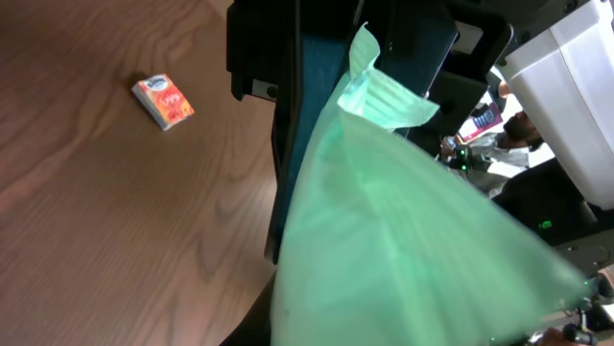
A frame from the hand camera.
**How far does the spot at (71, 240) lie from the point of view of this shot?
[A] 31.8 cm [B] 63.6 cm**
A

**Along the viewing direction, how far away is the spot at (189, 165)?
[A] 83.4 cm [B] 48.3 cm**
B

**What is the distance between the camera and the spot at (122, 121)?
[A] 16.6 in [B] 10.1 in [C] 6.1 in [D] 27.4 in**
A

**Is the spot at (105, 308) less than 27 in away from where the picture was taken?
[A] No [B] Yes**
B

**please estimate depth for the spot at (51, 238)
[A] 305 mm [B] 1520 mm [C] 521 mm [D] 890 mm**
A

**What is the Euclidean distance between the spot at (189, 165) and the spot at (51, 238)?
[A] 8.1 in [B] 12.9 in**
A

